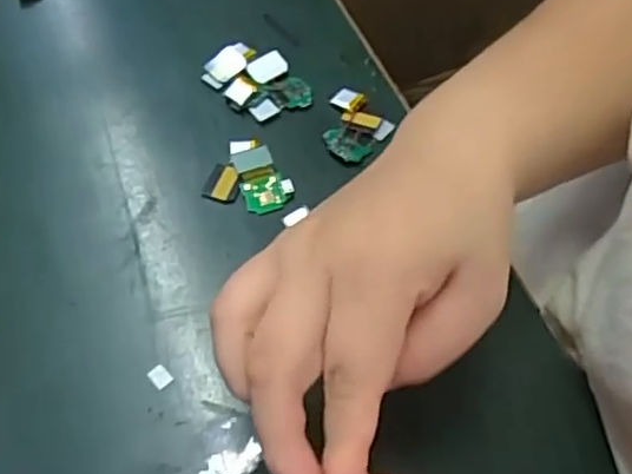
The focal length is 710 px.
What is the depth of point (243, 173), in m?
0.381
